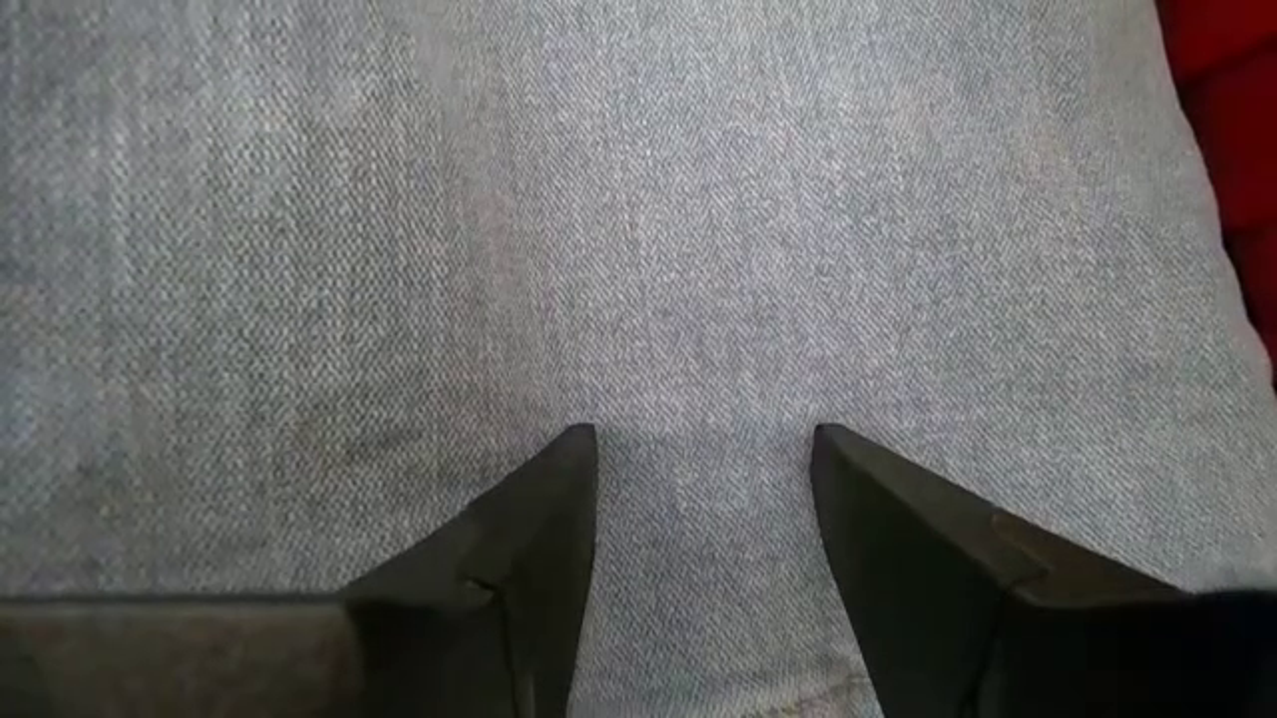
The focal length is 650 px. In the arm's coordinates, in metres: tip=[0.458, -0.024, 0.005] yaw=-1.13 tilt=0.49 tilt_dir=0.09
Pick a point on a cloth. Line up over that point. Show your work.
Cloth: at (1222, 32)
Spot straight below the gripper: (697, 470)
Offset right in the picture ≈ 0.112 m
Offset up in the picture ≈ 0.090 m
Picture right, in the arm's axes = (cos(yaw), sin(yaw)) = (cos(-1.13), sin(-1.13)) = (0.427, -0.904)
Picture up, in the arm's axes = (-sin(yaw), cos(yaw)) = (0.904, 0.427)
Move = offset right × picture right + offset up × picture up = 0.112 × (0.427, -0.904) + 0.090 × (0.904, 0.427) = (0.129, -0.063) m
New position = tip + move = (0.458, -0.024) + (0.129, -0.063) = (0.587, -0.087) m
Length of the move = √(0.129² + (-0.063)²) = 0.144 m
Lined up already (within 0.02 m)? 0.144 ≥ 0.02, so no
